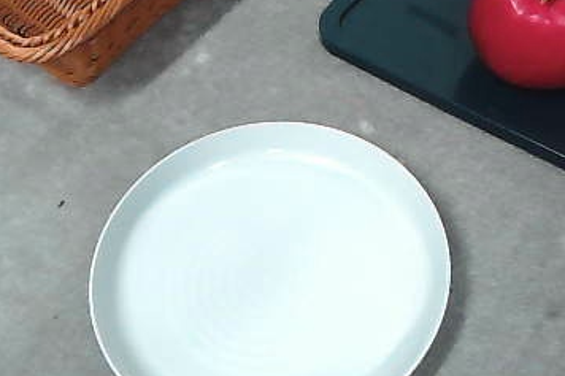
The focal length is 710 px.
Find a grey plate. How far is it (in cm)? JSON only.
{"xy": [157, 214], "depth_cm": 41.2}
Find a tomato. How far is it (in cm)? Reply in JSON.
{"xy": [553, 13], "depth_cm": 35.3}
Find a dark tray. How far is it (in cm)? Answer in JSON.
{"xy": [426, 18], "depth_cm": 44.5}
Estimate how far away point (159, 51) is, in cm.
48.6
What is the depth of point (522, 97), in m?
0.40
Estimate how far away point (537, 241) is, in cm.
36.2
